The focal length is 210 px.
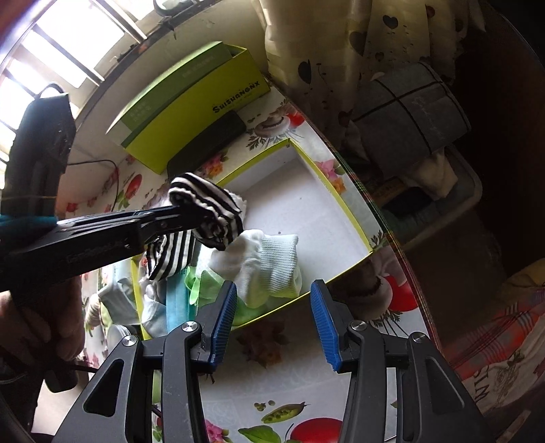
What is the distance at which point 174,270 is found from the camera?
206 mm

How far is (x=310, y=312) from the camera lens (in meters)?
0.184

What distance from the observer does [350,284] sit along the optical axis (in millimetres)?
179

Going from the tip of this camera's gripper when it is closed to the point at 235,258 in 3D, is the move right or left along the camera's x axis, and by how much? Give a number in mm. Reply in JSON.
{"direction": "left", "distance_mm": 32}

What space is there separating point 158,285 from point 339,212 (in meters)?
0.216

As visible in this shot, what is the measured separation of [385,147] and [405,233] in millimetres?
211

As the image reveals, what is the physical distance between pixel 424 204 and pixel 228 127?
0.481 m

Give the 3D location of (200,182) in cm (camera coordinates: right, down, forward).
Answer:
(-5.7, -3.9, 15.6)

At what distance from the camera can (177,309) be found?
19.8 cm

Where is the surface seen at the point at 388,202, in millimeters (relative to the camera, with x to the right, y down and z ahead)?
(291, -73, 464)

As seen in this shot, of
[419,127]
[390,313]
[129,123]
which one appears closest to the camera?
[390,313]

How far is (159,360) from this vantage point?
6.2cm

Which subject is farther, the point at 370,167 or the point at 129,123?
the point at 370,167

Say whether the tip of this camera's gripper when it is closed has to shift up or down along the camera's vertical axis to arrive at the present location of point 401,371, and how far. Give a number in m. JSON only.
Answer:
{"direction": "down", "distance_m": 0.021}

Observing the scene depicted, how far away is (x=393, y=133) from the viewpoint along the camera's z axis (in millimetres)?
377

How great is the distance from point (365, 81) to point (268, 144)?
38.4 centimetres

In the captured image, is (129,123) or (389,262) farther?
(129,123)

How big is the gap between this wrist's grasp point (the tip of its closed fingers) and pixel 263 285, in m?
0.042

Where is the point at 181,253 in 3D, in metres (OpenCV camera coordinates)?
(-0.103, 0.025, 0.221)

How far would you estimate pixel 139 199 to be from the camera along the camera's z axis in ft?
1.217

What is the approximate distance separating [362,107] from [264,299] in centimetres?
46.0

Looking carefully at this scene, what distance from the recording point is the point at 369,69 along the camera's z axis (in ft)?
1.323

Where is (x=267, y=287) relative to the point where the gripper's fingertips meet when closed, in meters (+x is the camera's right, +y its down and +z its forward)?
(-0.005, 0.010, 0.042)

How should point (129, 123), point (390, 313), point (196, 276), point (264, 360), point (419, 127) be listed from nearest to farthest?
point (390, 313), point (264, 360), point (196, 276), point (129, 123), point (419, 127)

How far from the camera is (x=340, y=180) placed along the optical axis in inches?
8.18

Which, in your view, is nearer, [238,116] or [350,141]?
[238,116]

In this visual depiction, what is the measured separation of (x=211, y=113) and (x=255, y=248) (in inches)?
10.96
